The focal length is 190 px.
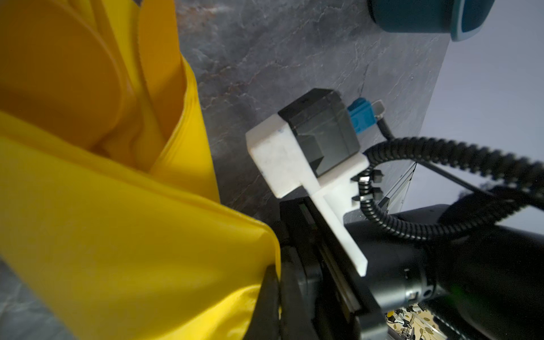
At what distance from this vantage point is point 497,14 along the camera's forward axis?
352mm

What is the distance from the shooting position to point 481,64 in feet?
1.272

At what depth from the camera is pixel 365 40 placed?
179mm

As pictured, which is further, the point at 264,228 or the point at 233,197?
the point at 233,197

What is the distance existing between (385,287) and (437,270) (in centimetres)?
3.5

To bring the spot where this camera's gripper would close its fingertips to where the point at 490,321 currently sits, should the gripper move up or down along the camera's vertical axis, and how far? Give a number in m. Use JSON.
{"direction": "down", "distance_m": 0.017}

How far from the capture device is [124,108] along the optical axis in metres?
0.071

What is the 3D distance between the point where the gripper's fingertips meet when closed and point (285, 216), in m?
0.053

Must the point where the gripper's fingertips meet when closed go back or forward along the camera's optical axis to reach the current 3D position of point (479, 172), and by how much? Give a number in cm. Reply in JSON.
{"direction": "back", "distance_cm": 1.9}

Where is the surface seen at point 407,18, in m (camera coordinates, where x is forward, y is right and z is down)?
(0.148, 0.103, -0.108)

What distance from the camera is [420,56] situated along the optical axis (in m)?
0.298

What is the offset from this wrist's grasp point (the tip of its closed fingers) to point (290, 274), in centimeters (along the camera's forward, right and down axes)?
(-1.1, 0.7, -0.7)

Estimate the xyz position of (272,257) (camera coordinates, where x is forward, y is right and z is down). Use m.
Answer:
(0.089, -0.002, 0.040)

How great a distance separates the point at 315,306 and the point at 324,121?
96 millimetres

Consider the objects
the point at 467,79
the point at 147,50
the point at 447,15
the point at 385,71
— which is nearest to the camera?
the point at 147,50

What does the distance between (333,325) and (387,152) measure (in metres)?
0.086

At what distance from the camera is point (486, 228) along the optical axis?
10.4 centimetres

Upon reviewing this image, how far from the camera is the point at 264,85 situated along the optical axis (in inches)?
4.74

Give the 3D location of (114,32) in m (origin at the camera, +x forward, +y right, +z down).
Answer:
(0.064, -0.054, -0.042)

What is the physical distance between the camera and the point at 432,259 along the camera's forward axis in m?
0.119

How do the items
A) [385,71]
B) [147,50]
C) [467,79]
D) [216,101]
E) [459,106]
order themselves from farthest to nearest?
1. [459,106]
2. [467,79]
3. [385,71]
4. [216,101]
5. [147,50]

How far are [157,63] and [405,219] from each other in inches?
6.66

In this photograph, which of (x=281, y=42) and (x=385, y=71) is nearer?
(x=281, y=42)

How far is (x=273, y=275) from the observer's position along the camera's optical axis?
0.082 m

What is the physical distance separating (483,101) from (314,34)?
50.1cm

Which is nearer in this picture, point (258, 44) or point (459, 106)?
point (258, 44)

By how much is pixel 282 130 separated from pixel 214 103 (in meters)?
0.047
